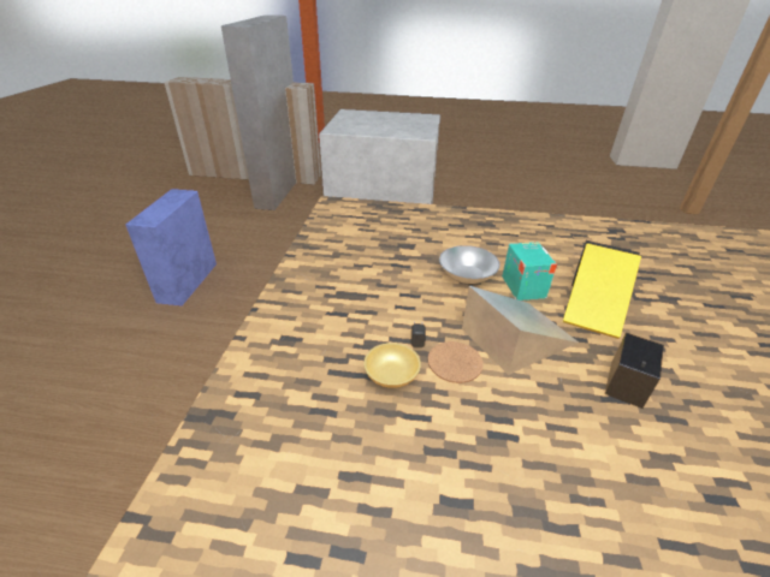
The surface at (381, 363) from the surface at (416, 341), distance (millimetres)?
approx. 70mm
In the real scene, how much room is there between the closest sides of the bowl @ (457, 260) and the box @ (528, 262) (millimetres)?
approx. 10mm
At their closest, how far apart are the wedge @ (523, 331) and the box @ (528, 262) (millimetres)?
approx. 10mm
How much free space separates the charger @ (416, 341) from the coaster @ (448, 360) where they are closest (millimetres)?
approx. 13mm
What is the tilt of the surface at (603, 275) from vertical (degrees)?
approx. 58 degrees
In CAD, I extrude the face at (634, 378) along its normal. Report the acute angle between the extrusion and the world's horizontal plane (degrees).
approx. 0 degrees
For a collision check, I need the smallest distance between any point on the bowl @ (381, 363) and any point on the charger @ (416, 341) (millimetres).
approx. 23mm
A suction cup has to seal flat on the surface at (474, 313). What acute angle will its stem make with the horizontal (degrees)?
approx. 0 degrees
